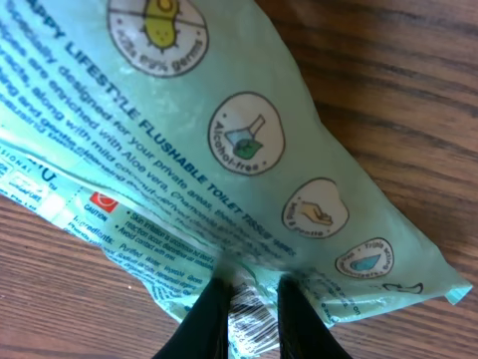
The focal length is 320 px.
(1) If you guide a person sharing the camera's view toward the teal packet @ (132, 118) by clock directions, with 12 straight ahead, is it closer to 3 o'clock or 9 o'clock?
Solution: 9 o'clock
(2) Poking the teal packet @ (132, 118) so it moves toward the image's vertical centre line: left or right side?
Solution: left
(3) Reading the photo row by row from the top, which of the barcode @ (252, 319) or the teal packet @ (132, 118) would you reach first?
Solution: the teal packet
